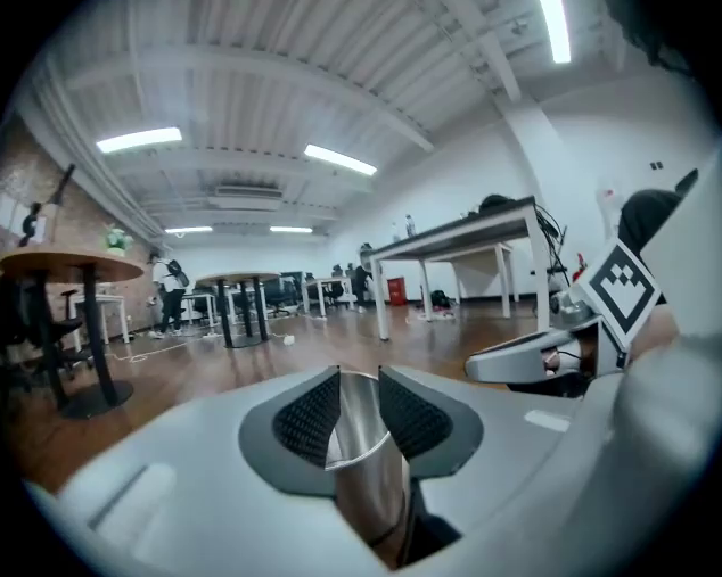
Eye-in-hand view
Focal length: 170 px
is the camera less than 0.8 meters away from point (383, 320)
(yes/no)
=> no
Depth check: is point (446, 140) in front of point (285, 254) from the camera's point of view? (yes/no)
=> yes
Does point (399, 313) appear deeper in the image than point (247, 359)? (yes/no)
=> yes
How far away from the viewer does point (320, 320) sit?
=> 2.95 meters
Is point (391, 198) at less than 8 meters from the camera? (yes/no)
=> yes
how far apart point (399, 313) and point (320, 320)
=> 1.35 meters
How far is point (391, 198) away from point (383, 320)?
=> 3.06 meters
